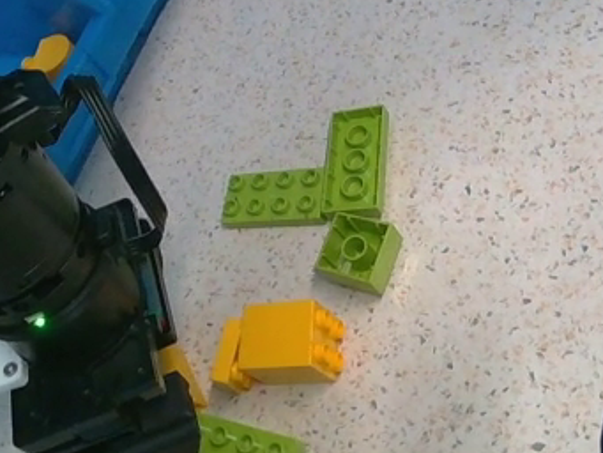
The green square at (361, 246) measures 3.6 cm across.
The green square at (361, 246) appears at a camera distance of 34.7 cm.
